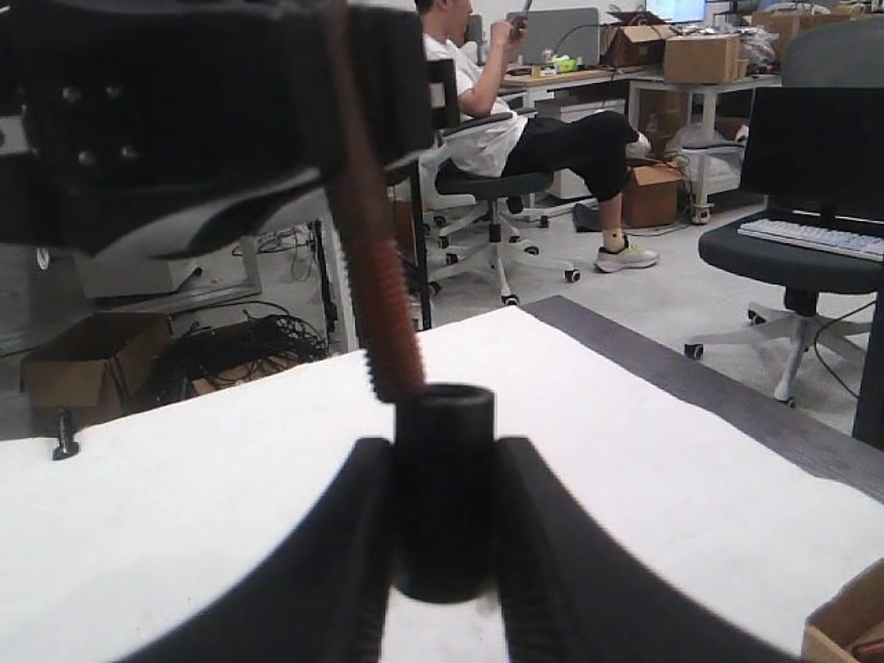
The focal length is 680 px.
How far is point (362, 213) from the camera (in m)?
0.10
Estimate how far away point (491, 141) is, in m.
2.48
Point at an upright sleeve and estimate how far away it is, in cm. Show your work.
Pixel: (442, 477)
Edge pixels: (443, 383), (443, 602)
Apparent size = 602 - 383 = 219 px
Real size ~ 3.4 cm
Depth = focal length * real size / apparent size = 680 * 3.4 / 219 = 10.6 cm
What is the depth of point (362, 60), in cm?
10.0
